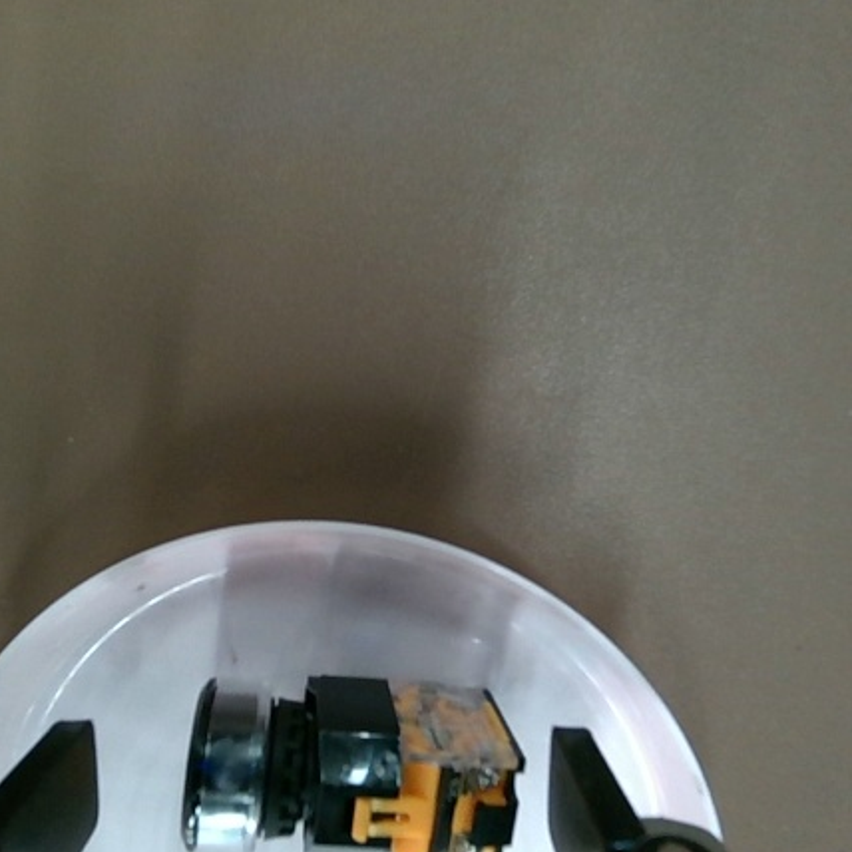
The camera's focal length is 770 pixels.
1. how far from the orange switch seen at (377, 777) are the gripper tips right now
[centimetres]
1.4 cm
